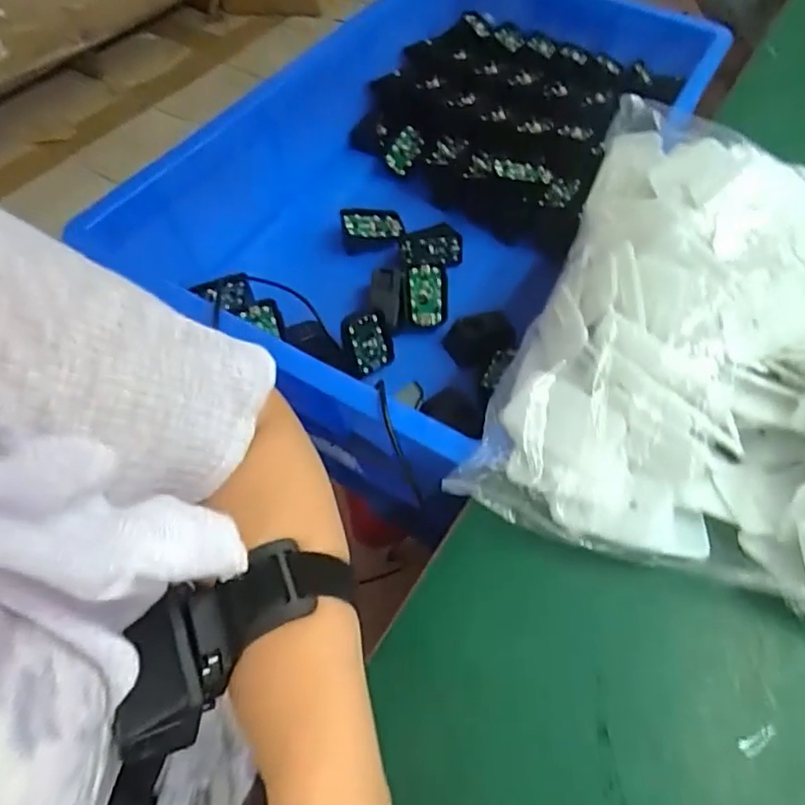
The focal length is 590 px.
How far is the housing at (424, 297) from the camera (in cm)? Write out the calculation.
Edge pixels: (424, 263), (424, 331)
Real size ≈ 7.0 cm
Apparent size = 331 − 263 = 68 px
Distance from the camera = focal length × real size / apparent size = 590 × 7.0 / 68 = 60.7 cm
